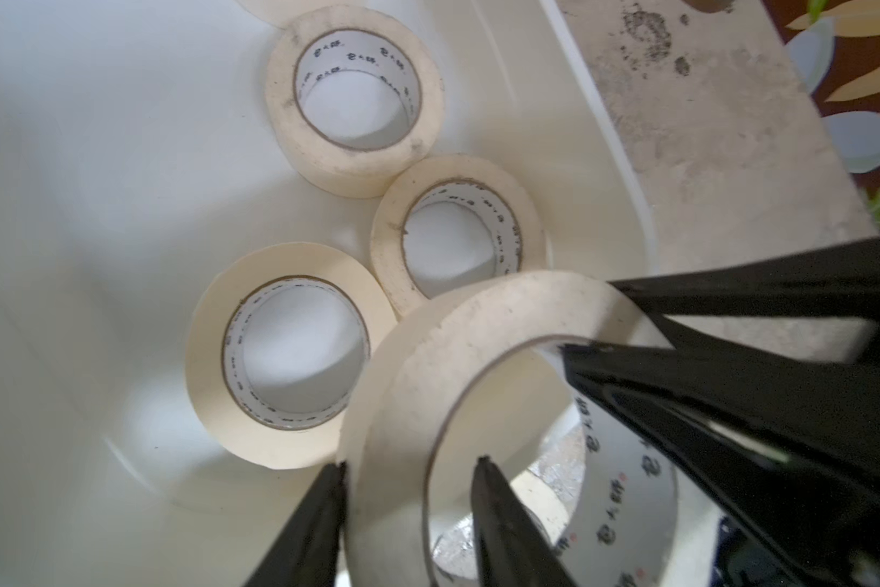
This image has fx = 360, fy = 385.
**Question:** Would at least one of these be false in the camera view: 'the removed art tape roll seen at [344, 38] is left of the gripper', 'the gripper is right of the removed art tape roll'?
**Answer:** no

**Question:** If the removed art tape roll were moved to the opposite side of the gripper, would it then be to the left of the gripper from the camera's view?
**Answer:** no

